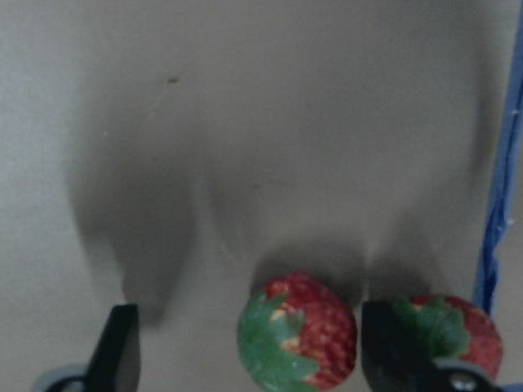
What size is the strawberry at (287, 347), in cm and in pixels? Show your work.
True size ≈ 3.0 cm
Edge pixels: (255, 381), (337, 298)
Apparent size = √((337 - 255)² + (381 - 298)²) = 117 px
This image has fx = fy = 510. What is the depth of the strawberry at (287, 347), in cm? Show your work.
Distance from the camera = focal length × true size / apparent size = 510 × 3.0 / 117 = 13.1 cm
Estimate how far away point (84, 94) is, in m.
0.12
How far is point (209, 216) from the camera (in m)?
0.14
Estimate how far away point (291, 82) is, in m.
0.13
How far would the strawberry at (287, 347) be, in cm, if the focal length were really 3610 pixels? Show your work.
Distance from the camera = focal length × true size / apparent size = 3610 × 3.0 / 117 = 92.6 cm
